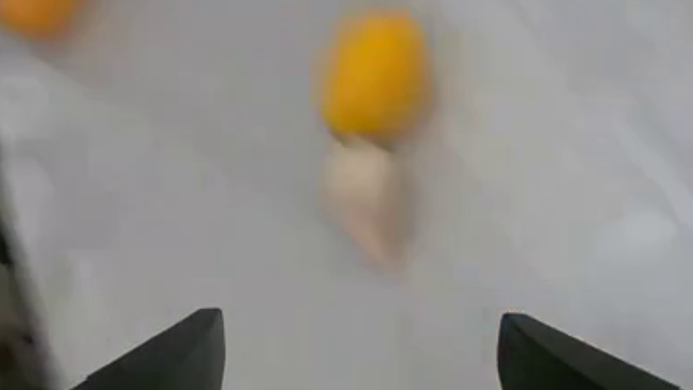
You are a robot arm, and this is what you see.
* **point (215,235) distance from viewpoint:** 35.4 cm
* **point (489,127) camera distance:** 30.1 cm
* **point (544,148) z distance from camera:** 28.8 cm
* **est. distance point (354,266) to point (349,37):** 11.8 cm
